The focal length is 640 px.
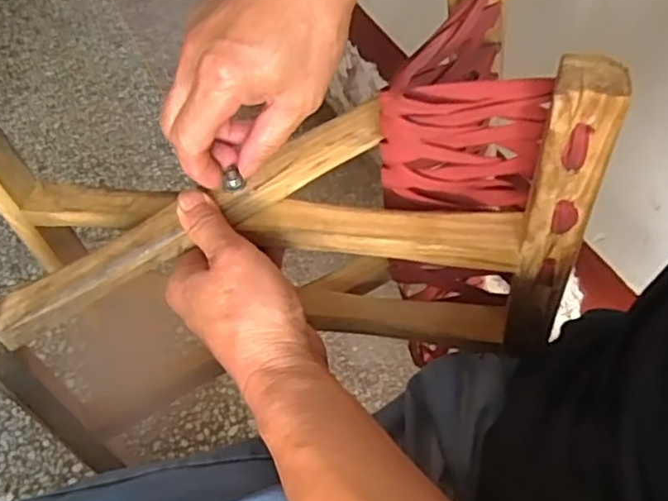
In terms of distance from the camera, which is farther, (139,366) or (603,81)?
(139,366)

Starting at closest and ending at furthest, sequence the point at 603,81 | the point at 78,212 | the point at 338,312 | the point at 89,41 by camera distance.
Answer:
the point at 603,81 → the point at 78,212 → the point at 338,312 → the point at 89,41

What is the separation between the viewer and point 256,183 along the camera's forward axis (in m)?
0.381

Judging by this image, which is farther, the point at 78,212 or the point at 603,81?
the point at 78,212

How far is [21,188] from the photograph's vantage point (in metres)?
0.421

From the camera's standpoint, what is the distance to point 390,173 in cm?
38.1

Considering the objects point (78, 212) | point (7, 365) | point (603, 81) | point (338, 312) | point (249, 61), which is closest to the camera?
point (603, 81)

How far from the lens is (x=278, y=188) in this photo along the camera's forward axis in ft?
1.271

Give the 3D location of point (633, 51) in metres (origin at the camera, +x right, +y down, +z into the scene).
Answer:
(0.312, -0.209, 0.738)

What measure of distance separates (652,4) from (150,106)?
78.8cm

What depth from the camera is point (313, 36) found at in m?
0.324

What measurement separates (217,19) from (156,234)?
127mm

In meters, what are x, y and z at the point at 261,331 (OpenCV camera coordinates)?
(-0.037, 0.042, 0.321)

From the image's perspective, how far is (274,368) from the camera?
1.023ft

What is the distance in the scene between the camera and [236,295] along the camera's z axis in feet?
1.075

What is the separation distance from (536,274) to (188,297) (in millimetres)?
191

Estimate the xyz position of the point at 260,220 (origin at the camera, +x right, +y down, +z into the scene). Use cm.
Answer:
(-4.5, -1.8, 38.9)

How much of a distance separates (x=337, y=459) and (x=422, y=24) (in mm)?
811

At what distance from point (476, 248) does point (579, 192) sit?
0.068 m

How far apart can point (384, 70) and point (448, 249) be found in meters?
0.736

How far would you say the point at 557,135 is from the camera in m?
0.289

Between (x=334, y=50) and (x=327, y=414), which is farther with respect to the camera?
(x=334, y=50)

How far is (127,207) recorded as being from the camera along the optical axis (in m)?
0.411
